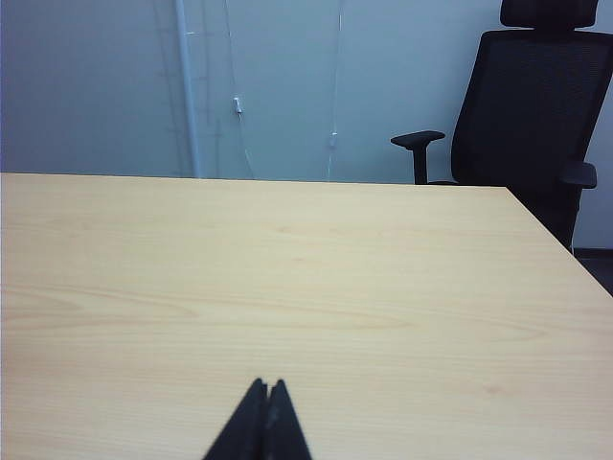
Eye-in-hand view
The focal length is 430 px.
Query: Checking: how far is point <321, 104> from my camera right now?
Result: 191 centimetres
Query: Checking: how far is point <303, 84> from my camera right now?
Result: 188 centimetres
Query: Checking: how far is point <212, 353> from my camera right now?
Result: 36 centimetres
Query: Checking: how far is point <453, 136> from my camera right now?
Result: 178 centimetres
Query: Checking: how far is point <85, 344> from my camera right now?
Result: 37 centimetres
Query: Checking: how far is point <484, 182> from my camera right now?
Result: 167 centimetres
